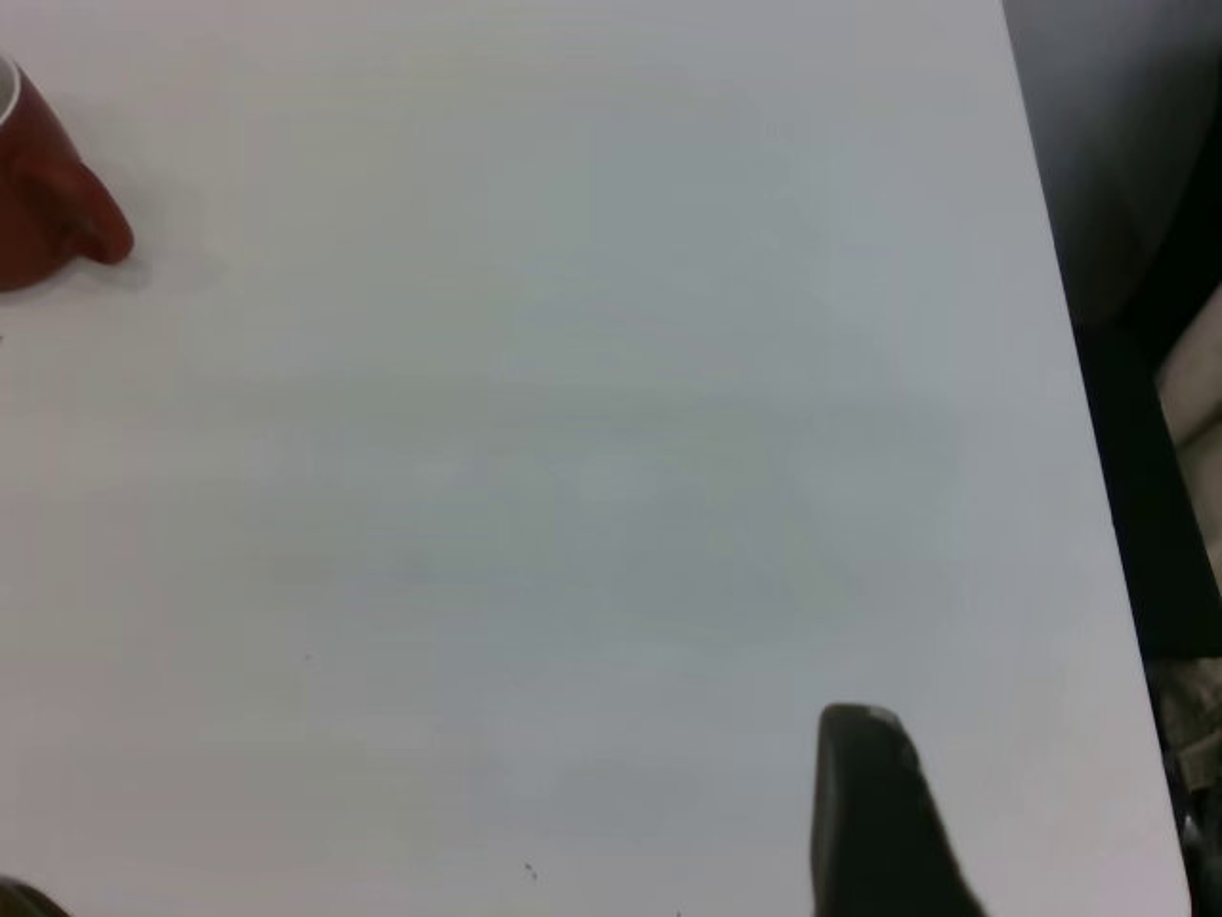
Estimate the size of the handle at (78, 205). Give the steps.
Physical size ≈ 6.2 cm
Endpoints: (43, 159), (121, 261)
Apparent size = √((121 − 43)² + (261 − 159)²) = 128 px
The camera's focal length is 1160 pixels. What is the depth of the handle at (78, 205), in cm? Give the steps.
Depth = focal length × physical size ÷ apparent size = 1160 × 6.2 ÷ 128 = 56.2 cm
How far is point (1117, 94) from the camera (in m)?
1.080
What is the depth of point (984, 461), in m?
0.541
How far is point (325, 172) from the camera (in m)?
0.611
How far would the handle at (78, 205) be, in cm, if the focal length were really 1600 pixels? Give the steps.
Depth = focal length × physical size ÷ apparent size = 1600 × 6.2 ÷ 128 = 77.5 cm
